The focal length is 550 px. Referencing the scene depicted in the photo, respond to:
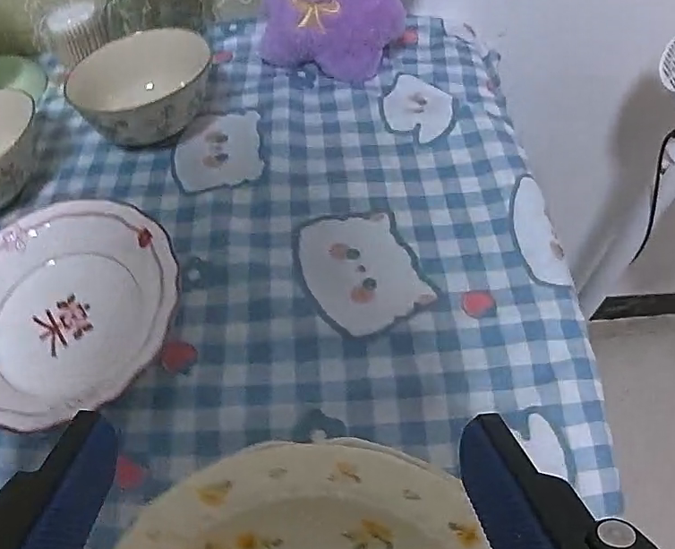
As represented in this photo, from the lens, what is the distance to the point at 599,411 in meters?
0.306

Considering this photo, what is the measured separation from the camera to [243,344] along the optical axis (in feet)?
1.100

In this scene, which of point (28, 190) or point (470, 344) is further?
point (28, 190)

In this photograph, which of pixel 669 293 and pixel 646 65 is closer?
pixel 646 65

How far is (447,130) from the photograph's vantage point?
17.29 inches

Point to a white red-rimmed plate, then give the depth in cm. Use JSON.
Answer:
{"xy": [57, 311], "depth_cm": 34.1}

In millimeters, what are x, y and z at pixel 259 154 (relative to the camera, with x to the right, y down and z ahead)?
(-62, -96, 432)

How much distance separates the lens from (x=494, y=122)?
0.442m

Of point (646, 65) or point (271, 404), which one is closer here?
point (271, 404)

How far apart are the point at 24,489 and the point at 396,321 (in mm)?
279

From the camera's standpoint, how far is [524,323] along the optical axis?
0.340m

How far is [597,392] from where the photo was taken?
0.314m

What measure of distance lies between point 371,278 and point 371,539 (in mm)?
172

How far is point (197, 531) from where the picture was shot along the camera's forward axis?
0.229 metres

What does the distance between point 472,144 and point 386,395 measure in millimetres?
226

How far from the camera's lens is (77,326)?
0.334 meters

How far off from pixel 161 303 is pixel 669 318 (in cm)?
126.5

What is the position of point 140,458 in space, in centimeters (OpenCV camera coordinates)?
(-11.1, 10.6, 28.9)
